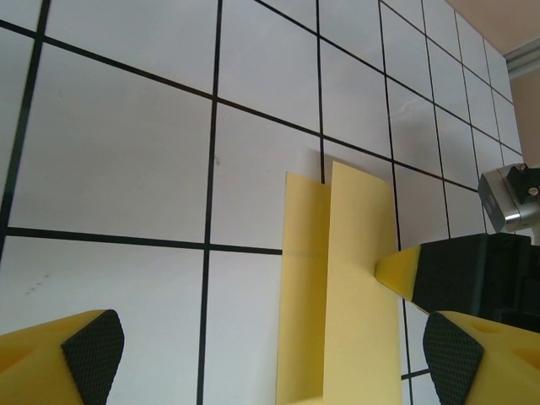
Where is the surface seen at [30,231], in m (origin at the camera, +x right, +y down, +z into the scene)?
(-0.109, 0.012, 0.152)

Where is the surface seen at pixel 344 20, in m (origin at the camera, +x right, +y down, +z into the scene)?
(0.077, -0.185, 0.334)

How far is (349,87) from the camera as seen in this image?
31.8 cm

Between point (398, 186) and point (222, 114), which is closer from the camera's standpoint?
point (222, 114)

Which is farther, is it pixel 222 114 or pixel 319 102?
pixel 319 102

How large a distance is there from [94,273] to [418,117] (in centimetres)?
37.0

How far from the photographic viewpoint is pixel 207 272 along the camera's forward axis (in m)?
0.199

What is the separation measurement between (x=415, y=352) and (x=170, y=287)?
0.239 m

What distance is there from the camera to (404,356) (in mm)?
292

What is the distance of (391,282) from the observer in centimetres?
22.5

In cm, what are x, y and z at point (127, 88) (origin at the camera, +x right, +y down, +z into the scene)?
(-8.1, -6.7, 19.1)

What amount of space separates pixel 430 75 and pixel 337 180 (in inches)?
11.07

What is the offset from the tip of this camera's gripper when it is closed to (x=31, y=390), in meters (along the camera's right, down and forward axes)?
(-0.045, 0.000, -0.032)

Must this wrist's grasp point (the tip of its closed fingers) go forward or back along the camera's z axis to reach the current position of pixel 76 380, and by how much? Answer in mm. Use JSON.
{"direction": "back", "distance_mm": 19}

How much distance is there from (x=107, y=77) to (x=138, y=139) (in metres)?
0.038

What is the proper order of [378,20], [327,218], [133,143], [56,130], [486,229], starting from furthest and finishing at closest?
[486,229], [378,20], [327,218], [133,143], [56,130]

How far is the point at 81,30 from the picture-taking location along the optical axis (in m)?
0.182

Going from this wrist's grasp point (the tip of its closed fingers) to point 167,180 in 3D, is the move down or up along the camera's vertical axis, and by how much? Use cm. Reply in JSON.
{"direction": "up", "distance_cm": 4.8}

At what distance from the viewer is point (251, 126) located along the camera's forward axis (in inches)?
9.41

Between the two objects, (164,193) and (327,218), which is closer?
(164,193)

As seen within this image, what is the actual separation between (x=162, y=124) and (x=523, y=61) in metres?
0.772

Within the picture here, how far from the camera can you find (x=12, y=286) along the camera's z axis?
0.145 m

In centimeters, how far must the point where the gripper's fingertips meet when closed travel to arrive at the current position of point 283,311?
13.7

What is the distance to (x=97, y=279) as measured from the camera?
164mm

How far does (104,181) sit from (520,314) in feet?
0.768

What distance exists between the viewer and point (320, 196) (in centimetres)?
26.7

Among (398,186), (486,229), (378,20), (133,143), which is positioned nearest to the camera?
(133,143)
